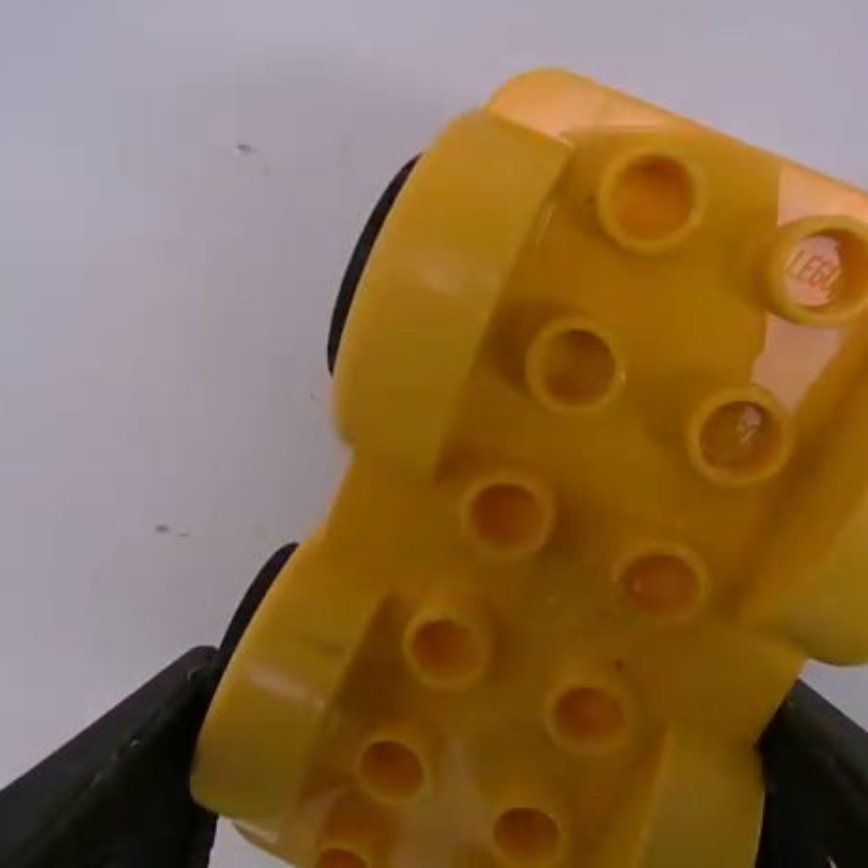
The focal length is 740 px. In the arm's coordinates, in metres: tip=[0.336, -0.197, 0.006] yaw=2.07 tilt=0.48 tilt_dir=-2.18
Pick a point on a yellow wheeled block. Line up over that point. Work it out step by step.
Yellow wheeled block: pixel (691, 407)
Spot straight below the gripper: (466, 690)
Offset right in the image ≈ 0.027 m
Offset up in the image ≈ 0.037 m
Image right, in the arm's axes = (cos(yaw), sin(yaw)) = (cos(2.07), sin(2.07)) = (-0.479, 0.878)
Image up, in the arm's axes = (-sin(yaw), cos(yaw)) = (-0.878, -0.479)
Move = offset right × image right + offset up × image up = 0.027 × (-0.479, 0.878) + 0.037 × (-0.878, -0.479) = (-0.045, 0.006) m
Target = tip + move = (0.336, -0.197) + (-0.045, 0.006) = (0.291, -0.191) m
Length of the move = √((-0.045)² + 0.006²) = 0.045 m
Lined up before moving (within 0.02 m)? 0.045 ≥ 0.02, so no
